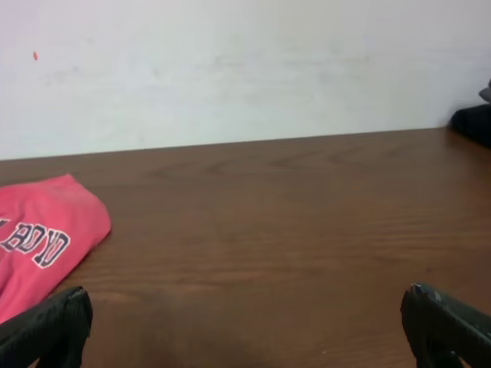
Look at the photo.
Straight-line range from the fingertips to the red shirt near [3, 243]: 367 mm.
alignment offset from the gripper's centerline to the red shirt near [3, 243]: Left 261 mm; down 139 mm.
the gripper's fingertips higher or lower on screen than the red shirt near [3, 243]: Lower.
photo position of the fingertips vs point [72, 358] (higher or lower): Higher.
